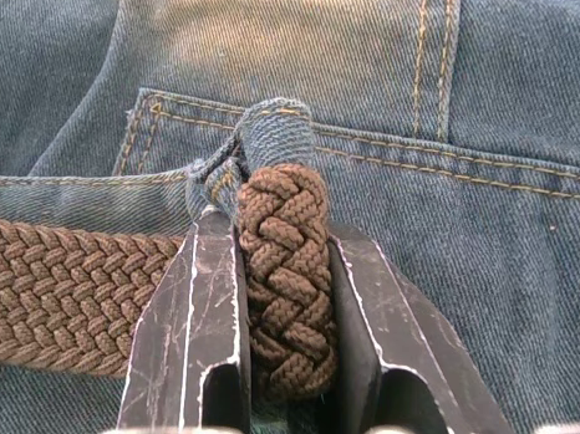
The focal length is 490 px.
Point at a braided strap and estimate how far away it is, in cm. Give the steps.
Position in the image: (283, 205)
Opposite edges: (279, 166), (294, 398)
Apparent span = sqrt((294 - 279)**2 + (398 - 166)**2) = 232 px
Physical span ~ 3.7 cm
Distance = focal length * physical span / apparent span = 490 * 3.7 / 232 = 7.8 cm
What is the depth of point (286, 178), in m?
0.082
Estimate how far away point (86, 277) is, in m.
0.104
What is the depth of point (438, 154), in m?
0.127
